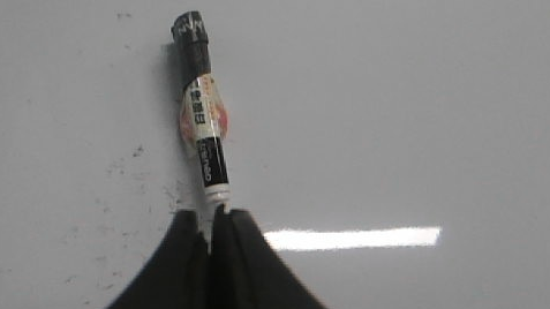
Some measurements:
(1) What's the distance between the gripper's fingertips and the marker?
Solution: 225 millimeters
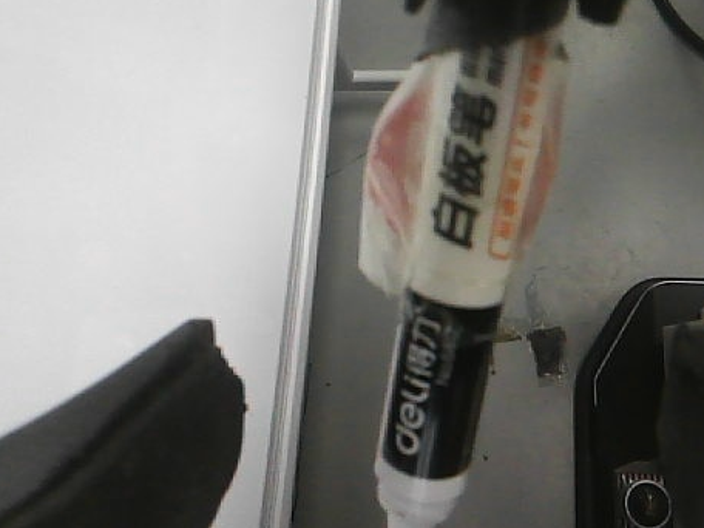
(2) What's the distance between the gripper's fingertips and the whiteboard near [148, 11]?
Solution: 279 millimeters
